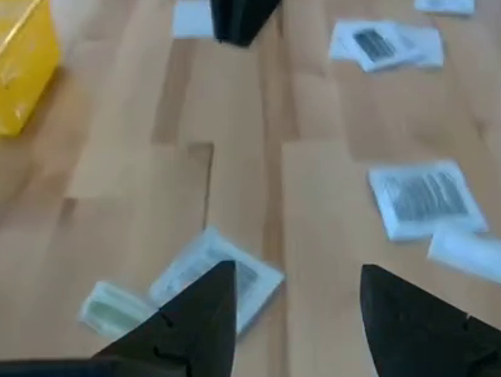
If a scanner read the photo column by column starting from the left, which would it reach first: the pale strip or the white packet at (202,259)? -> the pale strip
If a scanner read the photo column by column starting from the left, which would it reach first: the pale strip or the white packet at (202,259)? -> the pale strip
